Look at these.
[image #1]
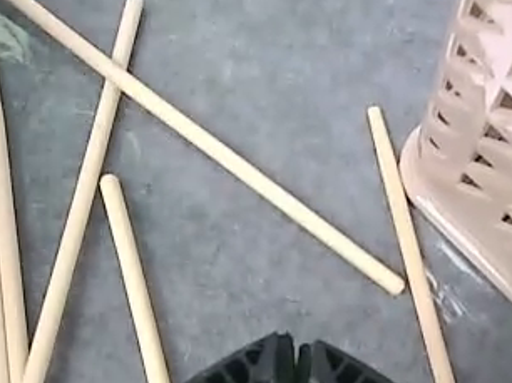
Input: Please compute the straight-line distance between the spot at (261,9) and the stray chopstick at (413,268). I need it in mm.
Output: ~108 millimeters.
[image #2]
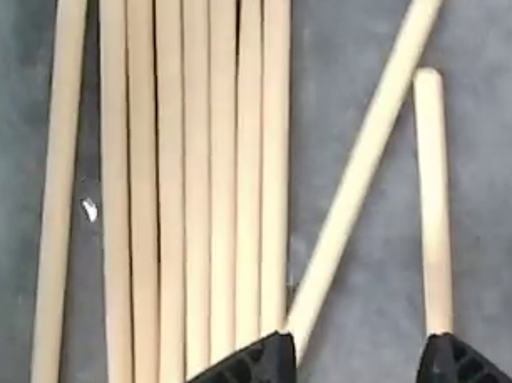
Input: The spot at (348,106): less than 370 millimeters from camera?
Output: Yes.
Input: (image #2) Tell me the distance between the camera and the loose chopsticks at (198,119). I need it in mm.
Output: ~172 millimeters.
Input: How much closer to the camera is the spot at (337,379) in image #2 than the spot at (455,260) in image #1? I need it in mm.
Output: 58 millimeters.
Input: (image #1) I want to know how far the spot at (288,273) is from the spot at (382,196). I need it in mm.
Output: ~40 millimeters.
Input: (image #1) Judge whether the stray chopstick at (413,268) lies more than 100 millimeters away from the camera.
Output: Yes.
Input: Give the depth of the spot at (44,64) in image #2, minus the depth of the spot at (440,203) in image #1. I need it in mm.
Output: -53 millimeters.
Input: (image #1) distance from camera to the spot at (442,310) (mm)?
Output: ~229 millimeters.
